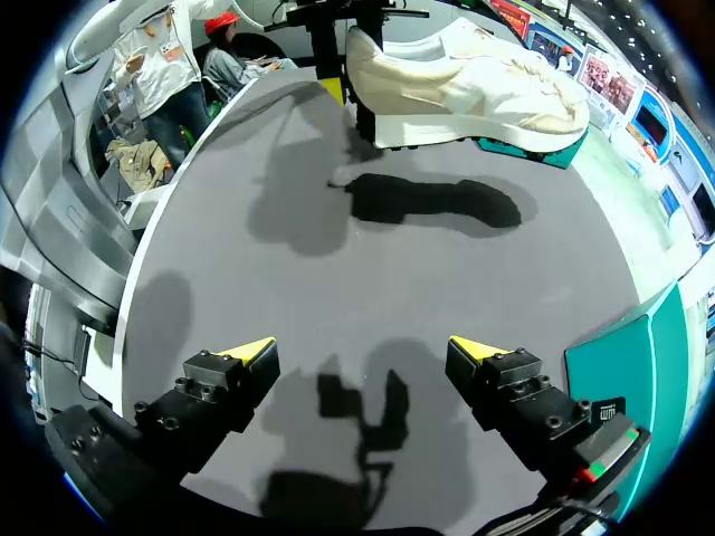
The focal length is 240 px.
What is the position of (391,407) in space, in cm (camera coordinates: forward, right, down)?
(19.2, 2.8, 14.3)

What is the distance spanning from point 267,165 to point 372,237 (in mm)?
229

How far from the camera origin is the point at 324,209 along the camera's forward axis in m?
0.31

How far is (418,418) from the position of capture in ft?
0.61

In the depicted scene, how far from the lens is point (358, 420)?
0.18m

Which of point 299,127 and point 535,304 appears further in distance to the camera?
point 299,127

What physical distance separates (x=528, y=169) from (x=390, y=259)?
15.65 inches

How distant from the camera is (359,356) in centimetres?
21.7

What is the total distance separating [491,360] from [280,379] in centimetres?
20.0

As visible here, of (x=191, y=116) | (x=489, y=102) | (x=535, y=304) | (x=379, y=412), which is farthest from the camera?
(x=191, y=116)

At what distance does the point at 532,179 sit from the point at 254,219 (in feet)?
1.68

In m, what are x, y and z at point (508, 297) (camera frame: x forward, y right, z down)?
(0.249, 0.180, 0.050)

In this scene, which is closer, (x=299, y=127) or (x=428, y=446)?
(x=428, y=446)

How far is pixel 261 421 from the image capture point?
0.582 ft

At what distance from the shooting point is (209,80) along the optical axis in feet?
3.17

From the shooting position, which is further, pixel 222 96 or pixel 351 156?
pixel 222 96

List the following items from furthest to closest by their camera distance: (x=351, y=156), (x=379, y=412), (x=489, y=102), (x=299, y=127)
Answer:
1. (x=299, y=127)
2. (x=351, y=156)
3. (x=379, y=412)
4. (x=489, y=102)

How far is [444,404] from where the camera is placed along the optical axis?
7.54 inches

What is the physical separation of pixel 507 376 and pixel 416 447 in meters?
0.18

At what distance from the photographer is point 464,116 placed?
17.6cm

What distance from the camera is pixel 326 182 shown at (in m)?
0.34

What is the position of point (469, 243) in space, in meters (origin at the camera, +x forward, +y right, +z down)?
(0.287, 0.140, -0.017)

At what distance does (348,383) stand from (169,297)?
0.841ft
